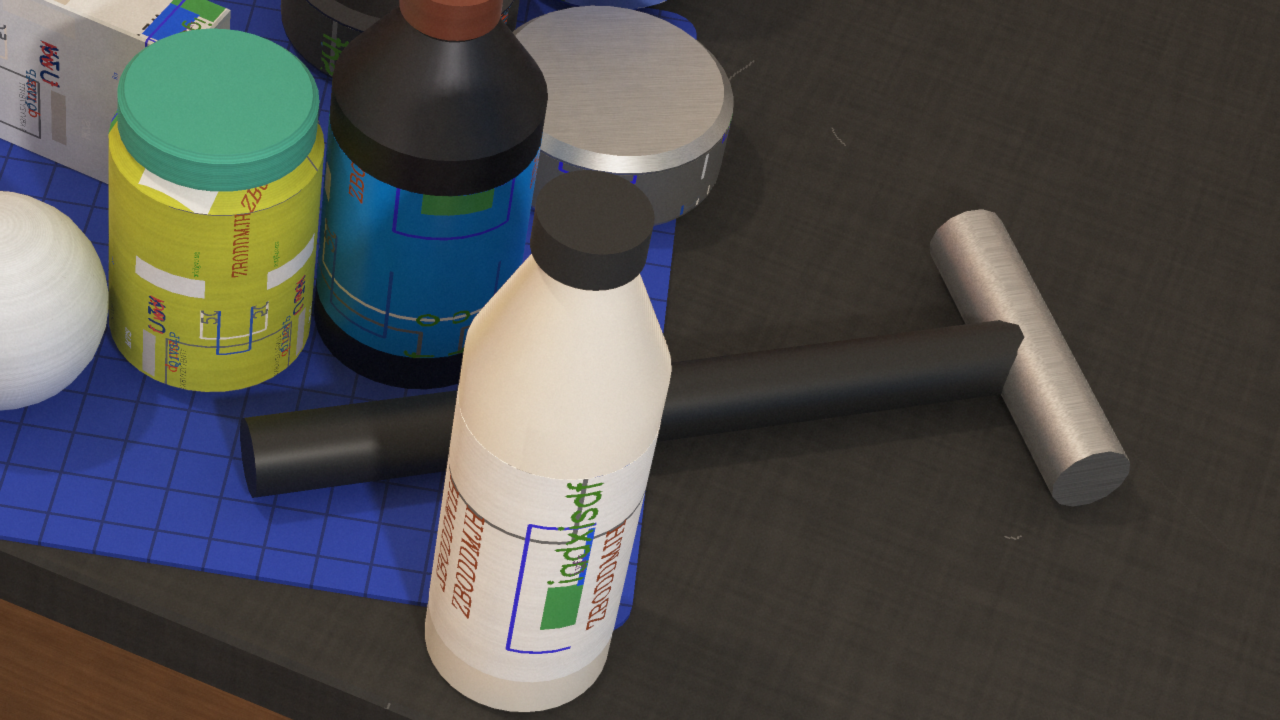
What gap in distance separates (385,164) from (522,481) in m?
0.131

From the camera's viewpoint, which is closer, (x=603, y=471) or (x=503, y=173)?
(x=603, y=471)

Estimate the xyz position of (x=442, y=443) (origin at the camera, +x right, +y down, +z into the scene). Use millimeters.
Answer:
(-60, 26, 821)

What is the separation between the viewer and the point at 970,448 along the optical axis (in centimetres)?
88.2

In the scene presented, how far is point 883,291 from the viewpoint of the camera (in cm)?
92.5

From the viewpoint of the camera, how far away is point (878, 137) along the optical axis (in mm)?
979

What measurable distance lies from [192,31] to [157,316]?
0.087 m

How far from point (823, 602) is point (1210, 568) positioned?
0.131 meters

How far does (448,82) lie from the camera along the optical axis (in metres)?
0.783

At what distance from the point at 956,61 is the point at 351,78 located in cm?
30.1

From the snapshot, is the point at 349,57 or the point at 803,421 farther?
the point at 803,421

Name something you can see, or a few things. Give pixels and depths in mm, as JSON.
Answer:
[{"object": "can", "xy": [630, 103], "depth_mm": 916}, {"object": "bottle", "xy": [424, 186], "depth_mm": 796}]

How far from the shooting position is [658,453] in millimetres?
861

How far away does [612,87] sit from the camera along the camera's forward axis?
0.921 m

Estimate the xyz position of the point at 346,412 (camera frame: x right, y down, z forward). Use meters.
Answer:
(-0.089, 0.016, 0.817)

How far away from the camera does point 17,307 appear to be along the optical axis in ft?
2.579

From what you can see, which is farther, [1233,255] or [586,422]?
[1233,255]

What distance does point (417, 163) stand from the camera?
78.9cm
